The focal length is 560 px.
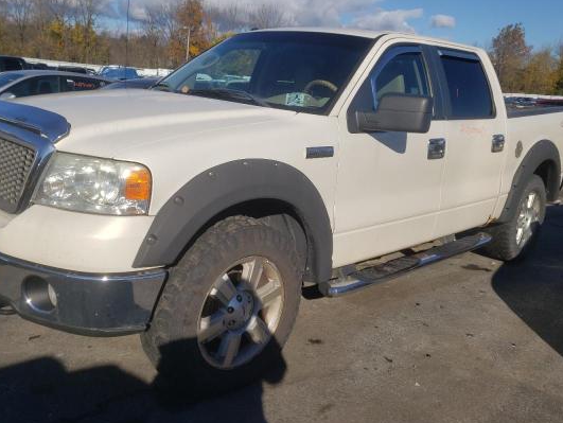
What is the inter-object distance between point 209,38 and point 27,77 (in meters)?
36.2

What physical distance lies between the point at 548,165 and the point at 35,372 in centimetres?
513

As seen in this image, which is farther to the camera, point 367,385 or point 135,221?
point 367,385

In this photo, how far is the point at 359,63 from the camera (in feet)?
11.5

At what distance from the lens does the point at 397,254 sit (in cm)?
565

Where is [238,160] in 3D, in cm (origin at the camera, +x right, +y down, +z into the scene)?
(-21, -25, 274)

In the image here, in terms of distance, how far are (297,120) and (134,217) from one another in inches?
45.7

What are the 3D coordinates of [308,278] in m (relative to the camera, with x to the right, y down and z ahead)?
(0.16, 0.40, 3.41)

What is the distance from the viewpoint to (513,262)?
5.90 meters

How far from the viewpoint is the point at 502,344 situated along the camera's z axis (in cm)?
401

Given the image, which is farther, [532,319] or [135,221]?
[532,319]

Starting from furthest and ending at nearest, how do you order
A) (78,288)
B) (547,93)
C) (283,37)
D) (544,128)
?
1. (547,93)
2. (544,128)
3. (283,37)
4. (78,288)

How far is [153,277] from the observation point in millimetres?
2492

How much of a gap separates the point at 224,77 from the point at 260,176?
143 cm

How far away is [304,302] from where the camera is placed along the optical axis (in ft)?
14.6

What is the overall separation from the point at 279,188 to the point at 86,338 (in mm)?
1606

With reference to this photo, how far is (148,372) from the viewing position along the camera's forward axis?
10.3 feet

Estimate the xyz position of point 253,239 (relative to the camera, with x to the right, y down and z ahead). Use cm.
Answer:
(-14, 14, 288)

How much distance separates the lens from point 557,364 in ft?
12.4

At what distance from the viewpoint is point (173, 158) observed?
2515 mm

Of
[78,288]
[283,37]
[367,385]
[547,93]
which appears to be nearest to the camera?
[78,288]

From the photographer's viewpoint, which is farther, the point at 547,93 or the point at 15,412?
the point at 547,93

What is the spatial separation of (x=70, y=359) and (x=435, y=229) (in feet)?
8.97
